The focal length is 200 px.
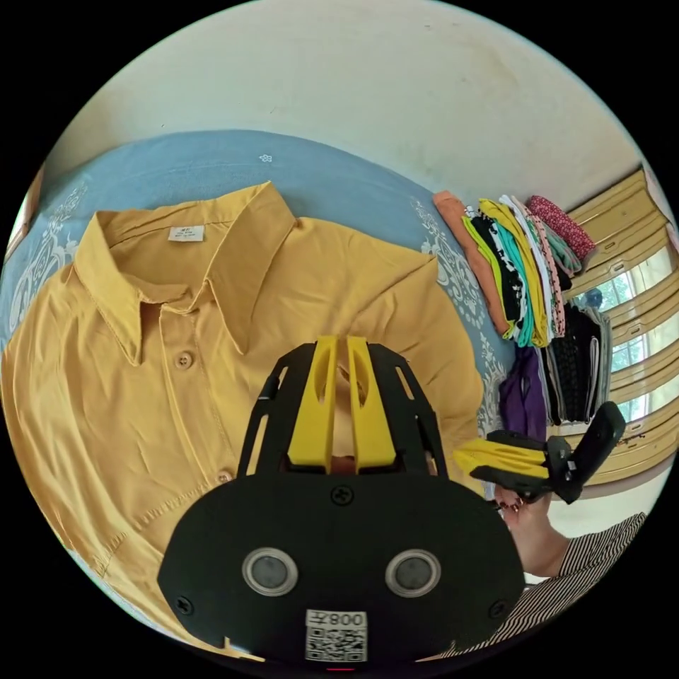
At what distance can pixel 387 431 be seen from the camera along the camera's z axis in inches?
2.74

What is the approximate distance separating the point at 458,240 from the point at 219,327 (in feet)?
1.697

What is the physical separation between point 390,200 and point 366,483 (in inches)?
16.16

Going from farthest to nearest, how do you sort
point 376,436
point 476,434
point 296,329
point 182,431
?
point 476,434 → point 296,329 → point 182,431 → point 376,436

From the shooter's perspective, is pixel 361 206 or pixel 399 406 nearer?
pixel 399 406

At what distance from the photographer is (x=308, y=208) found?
20.7cm

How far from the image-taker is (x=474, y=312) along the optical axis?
1.109ft

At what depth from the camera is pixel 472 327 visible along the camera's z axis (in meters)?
0.317

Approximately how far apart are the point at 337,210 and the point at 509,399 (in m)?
0.459

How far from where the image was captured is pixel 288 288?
165 mm

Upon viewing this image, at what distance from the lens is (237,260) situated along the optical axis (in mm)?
124

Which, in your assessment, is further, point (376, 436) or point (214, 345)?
point (214, 345)

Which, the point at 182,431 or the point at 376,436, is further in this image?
the point at 182,431

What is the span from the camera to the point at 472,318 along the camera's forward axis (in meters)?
0.326

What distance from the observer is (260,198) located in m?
0.139

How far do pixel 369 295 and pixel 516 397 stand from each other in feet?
1.337

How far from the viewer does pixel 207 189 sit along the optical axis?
0.496 feet

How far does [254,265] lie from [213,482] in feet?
0.550

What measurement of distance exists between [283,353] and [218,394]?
58mm

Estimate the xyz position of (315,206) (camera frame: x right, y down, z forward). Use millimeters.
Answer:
(-33, -174, 213)

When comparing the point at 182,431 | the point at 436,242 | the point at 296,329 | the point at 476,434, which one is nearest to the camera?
the point at 182,431

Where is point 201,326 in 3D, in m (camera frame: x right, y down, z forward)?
(-0.106, -0.015, 0.129)

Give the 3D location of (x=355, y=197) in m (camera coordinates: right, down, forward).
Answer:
(0.021, -0.228, 0.257)
